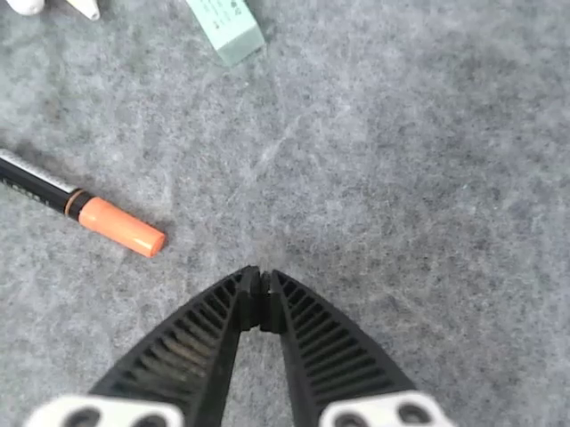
Operator: Say whether the spot at column 513, row 78 is located less than 0.2 m from the camera that shot this. Write 1 for yes and 0 for no.
Robot: 1
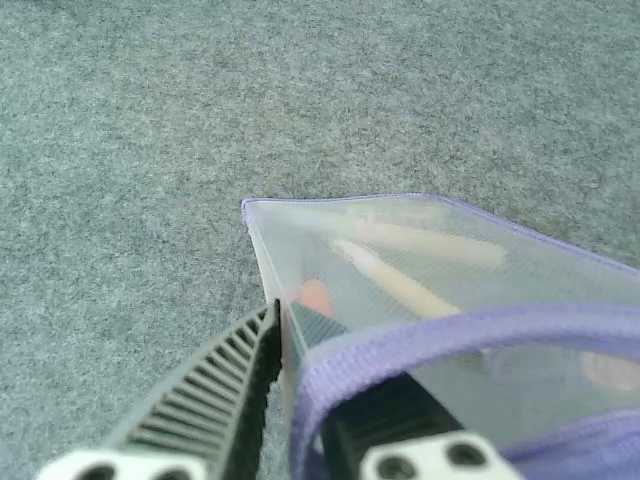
Operator: Say whether the spot at column 548, row 281 is located less than 0.1 m from the camera that shot this. Write 1 for yes and 0 for no.
Robot: 0
